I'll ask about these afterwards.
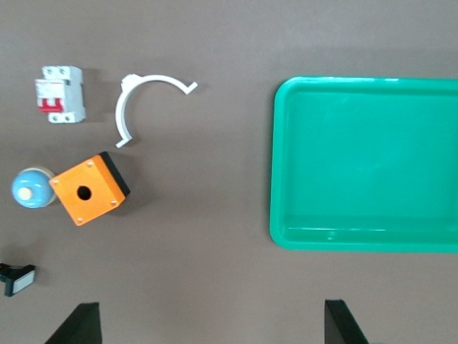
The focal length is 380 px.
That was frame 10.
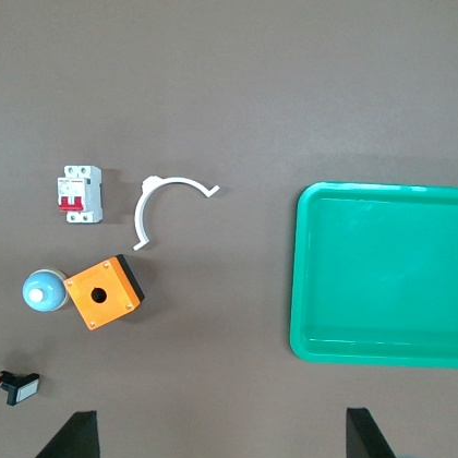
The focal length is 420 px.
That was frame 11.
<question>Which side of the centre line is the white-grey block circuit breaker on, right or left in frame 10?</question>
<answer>left</answer>
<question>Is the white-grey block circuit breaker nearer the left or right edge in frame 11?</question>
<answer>left</answer>
